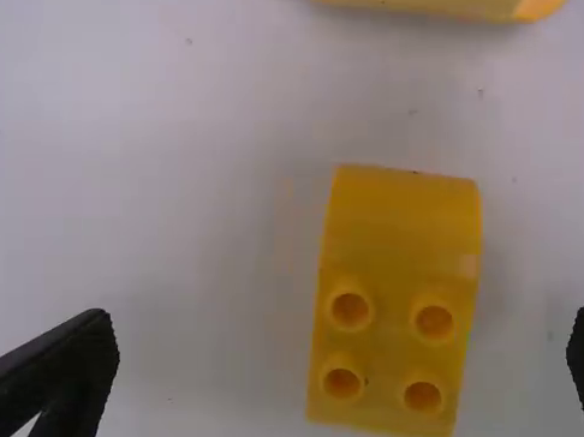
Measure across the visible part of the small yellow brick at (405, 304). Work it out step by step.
Physical size ≈ 3.0 cm
Endpoints: (316, 292), (472, 314)
Size in pixels = √((472 − 316)² + (314 − 292)²) = 158 px
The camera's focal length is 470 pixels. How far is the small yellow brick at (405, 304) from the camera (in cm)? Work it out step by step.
Distance = focal length × physical size / size in pixels = 470 × 3.0 / 158 = 8.9 cm
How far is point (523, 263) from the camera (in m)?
0.110
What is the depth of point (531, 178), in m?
0.106
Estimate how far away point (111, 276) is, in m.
0.123
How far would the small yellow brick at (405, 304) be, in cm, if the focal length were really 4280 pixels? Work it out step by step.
Distance = focal length × physical size / size in pixels = 4280 × 3.0 / 158 = 81.3 cm
